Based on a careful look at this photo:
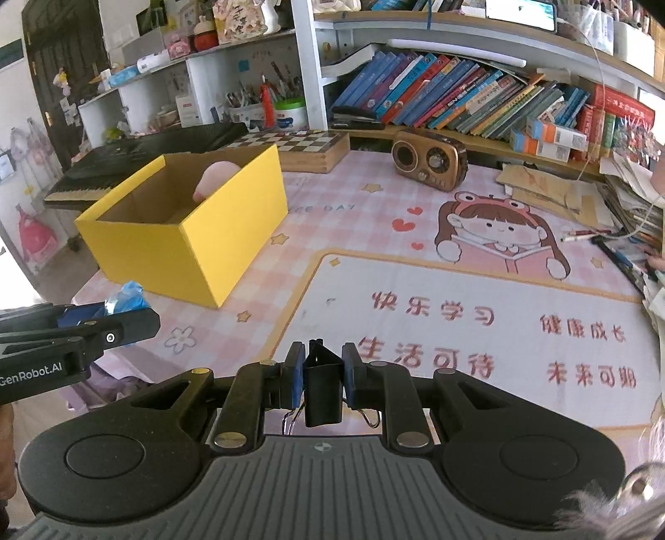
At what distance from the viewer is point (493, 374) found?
249 millimetres

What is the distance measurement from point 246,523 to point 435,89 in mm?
771

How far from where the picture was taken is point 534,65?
1.589 ft

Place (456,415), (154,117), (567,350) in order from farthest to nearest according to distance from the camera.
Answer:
(154,117), (567,350), (456,415)

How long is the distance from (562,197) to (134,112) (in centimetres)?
137.9

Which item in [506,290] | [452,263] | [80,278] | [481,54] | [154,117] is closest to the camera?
[506,290]

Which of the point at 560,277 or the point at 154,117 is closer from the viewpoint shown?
the point at 560,277

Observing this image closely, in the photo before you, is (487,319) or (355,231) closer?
(487,319)

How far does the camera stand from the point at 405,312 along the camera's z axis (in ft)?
1.044

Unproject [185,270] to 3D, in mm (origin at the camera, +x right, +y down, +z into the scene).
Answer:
(-146, -6, 314)

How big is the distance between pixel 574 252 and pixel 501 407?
450 millimetres

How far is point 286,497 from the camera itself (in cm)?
4.1

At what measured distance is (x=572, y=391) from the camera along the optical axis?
0.700 feet

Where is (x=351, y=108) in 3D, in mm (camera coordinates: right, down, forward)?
(75, -406, 674)

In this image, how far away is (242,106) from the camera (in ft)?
2.749

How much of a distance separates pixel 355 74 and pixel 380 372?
2.543ft

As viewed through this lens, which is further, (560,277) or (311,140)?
(311,140)

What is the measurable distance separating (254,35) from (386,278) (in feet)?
2.052

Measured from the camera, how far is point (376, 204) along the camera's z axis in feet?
1.591

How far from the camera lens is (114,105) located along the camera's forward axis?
1.117 meters

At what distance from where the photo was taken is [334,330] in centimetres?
31.2

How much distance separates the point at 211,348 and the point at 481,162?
2.177ft

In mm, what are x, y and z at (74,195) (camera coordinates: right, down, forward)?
(-841, -275, 786)
